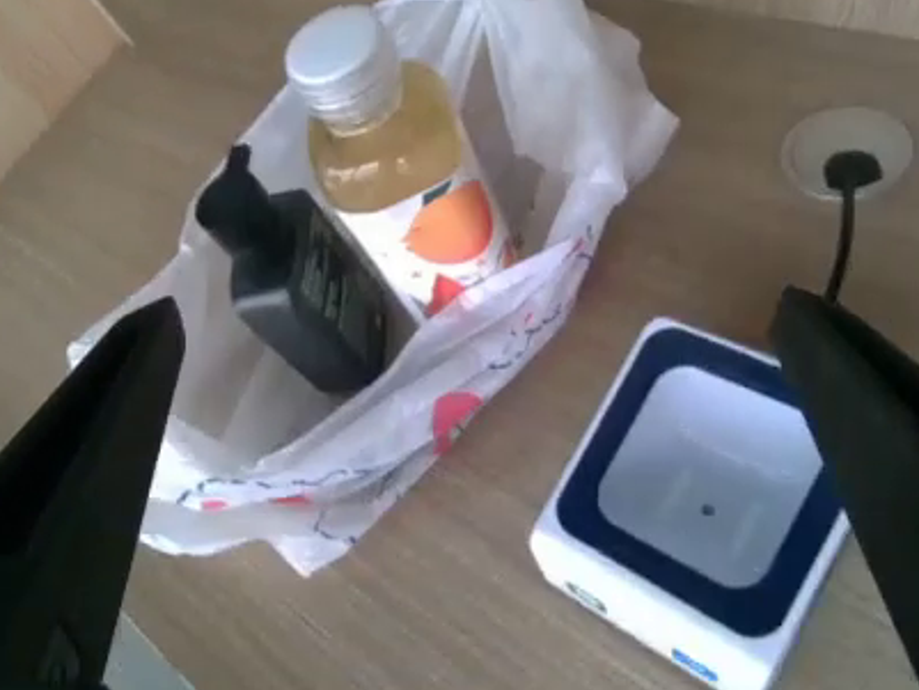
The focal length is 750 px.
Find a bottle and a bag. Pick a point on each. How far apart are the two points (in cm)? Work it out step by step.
Bottle: pixel (397, 173), depth ≈ 30.8 cm
Bag: pixel (289, 464), depth ≈ 33.8 cm
Offset in the image plane ≈ 13.4 cm
Depth offset = 33.8 − 30.8 = 3.0 cm
Distance = √(offset in the image plane² + depth offset²) = √(13.4² + 3.0²) = 13.7 cm
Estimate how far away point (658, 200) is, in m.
0.412
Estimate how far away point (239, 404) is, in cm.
43.4
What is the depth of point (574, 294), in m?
0.387
